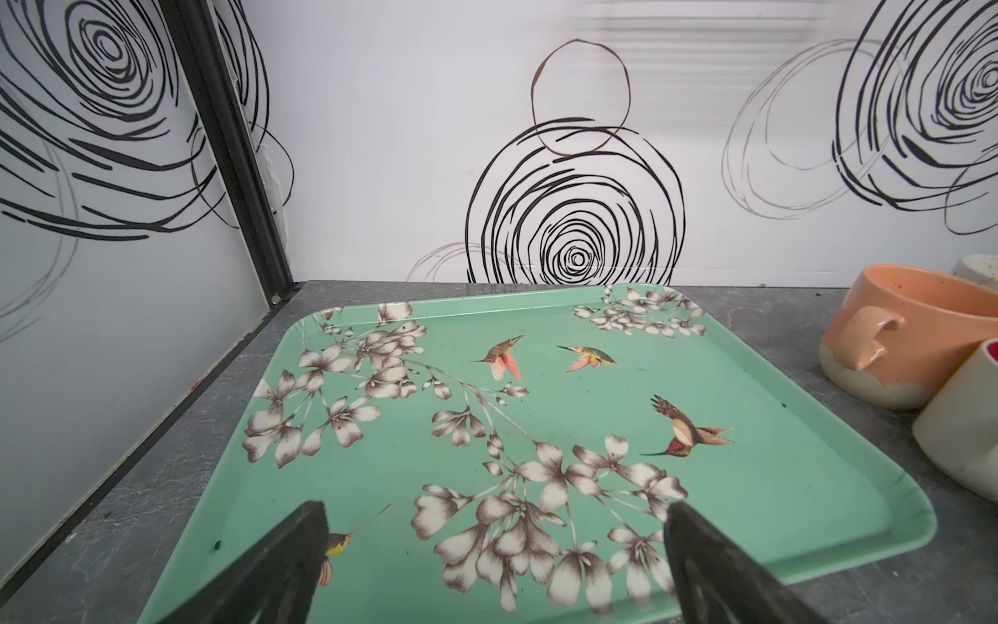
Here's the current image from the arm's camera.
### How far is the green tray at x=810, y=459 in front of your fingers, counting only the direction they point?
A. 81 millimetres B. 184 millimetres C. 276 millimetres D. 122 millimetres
D

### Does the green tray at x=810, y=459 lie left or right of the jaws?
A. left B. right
B

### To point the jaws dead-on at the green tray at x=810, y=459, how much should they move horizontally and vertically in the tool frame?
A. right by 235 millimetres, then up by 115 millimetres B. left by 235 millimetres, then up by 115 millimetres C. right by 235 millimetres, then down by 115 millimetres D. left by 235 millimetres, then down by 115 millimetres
C

